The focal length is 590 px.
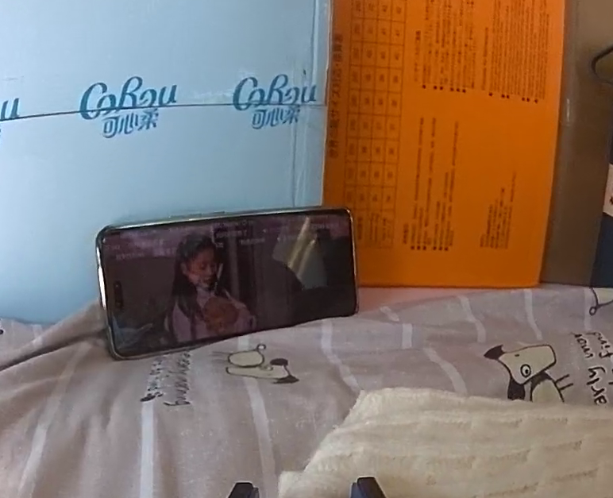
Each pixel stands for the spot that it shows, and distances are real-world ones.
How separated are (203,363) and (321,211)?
0.128m

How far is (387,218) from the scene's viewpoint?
0.445m

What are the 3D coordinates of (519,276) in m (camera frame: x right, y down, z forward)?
(0.175, 0.019, 0.467)

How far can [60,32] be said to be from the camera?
11.15 inches

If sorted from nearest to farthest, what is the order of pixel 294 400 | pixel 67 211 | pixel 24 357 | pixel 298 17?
pixel 294 400 < pixel 24 357 < pixel 67 211 < pixel 298 17

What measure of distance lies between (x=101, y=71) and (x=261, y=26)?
0.314 ft

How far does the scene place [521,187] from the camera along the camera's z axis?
1.467 feet

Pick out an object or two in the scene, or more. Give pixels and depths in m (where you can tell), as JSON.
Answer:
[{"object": "orange box", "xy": [447, 124], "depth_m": 0.431}, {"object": "phone", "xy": [225, 283], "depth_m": 0.343}, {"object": "grey cartoon-print bedsheet", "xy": [66, 442], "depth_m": 0.215}, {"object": "cream knitted sweater", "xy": [582, 489]}]

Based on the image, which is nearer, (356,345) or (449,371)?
(449,371)

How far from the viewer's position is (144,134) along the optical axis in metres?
0.318

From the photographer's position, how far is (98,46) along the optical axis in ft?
0.966

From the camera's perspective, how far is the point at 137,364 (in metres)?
0.307

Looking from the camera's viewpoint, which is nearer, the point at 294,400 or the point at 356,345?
the point at 294,400

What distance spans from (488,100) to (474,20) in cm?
6.3

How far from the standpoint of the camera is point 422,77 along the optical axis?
0.420 m

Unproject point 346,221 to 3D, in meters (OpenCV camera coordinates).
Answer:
(0.026, -0.018, 0.382)

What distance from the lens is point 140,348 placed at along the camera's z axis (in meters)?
0.320

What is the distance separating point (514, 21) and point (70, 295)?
36.7cm
